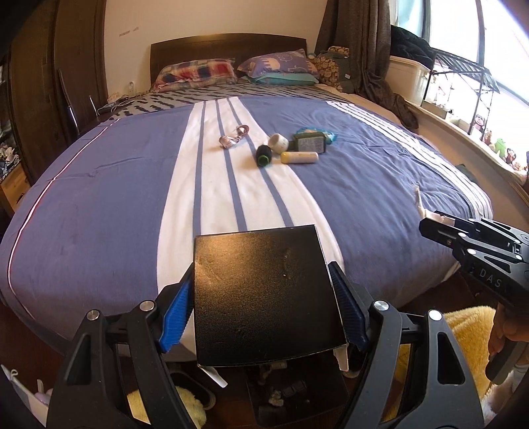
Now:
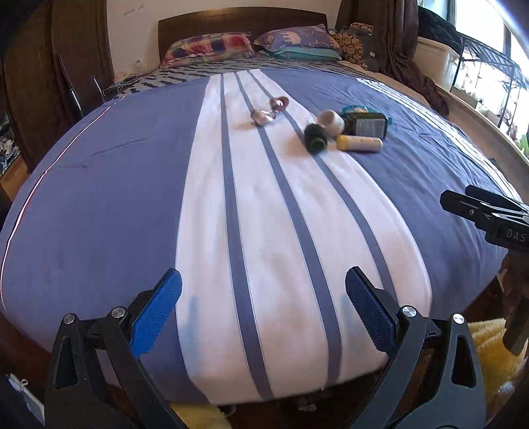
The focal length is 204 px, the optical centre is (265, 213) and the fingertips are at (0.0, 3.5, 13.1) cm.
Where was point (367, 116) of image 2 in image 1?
[307, 135]
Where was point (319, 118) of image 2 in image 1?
[269, 140]
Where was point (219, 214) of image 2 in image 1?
[188, 211]
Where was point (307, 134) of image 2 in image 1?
[257, 153]
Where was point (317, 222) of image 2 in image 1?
[251, 209]
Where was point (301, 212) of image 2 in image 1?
[242, 206]
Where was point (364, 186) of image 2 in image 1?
[292, 187]
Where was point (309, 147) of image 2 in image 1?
[257, 162]
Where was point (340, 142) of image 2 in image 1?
[282, 157]
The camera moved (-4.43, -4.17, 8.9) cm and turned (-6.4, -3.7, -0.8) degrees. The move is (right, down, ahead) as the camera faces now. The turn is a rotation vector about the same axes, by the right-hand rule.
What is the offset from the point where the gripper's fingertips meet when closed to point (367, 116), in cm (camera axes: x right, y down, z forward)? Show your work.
In image 1: (307, 135)
Lens distortion: too large to triangulate
Estimated depth: about 25.0 cm
Right of the camera: about 15.1 cm
Down from the camera: about -14.3 cm
Offset = (right, down, depth) - fingertips = (15.1, -14.3, 25.0) - (0.0, 3.5, 13.1) = (15.1, -17.8, 11.9) cm
Between the fingers? no
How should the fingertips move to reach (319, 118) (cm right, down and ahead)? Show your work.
In image 1: (269, 140)
Lens distortion: too large to triangulate
Estimated depth: about 26.1 cm
Right of the camera: about 7.8 cm
Down from the camera: about -13.4 cm
Offset = (right, down, depth) - fingertips = (7.8, -13.4, 26.1) - (0.0, 3.5, 13.1) = (7.8, -16.9, 13.0) cm
Between the fingers? no
